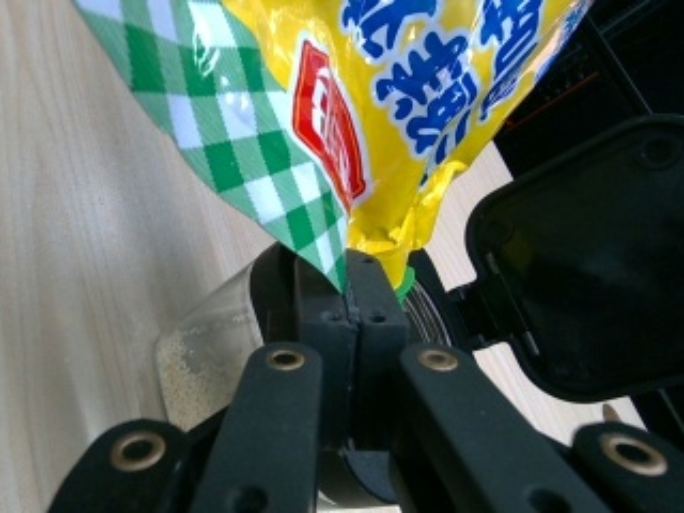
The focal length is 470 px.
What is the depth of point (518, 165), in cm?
185.3
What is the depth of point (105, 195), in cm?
19.0
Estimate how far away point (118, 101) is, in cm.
21.6
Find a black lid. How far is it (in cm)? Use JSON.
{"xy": [605, 240], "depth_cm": 14.0}
